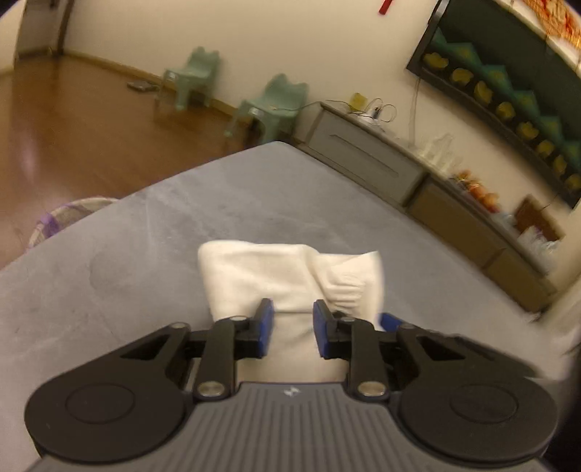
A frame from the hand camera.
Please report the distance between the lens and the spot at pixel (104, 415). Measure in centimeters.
4.3cm
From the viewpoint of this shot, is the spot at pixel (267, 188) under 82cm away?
yep
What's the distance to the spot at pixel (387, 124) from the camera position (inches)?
57.8in
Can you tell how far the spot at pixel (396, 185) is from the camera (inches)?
51.4in
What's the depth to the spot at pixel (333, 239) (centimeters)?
35.4cm
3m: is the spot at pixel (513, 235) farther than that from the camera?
nope
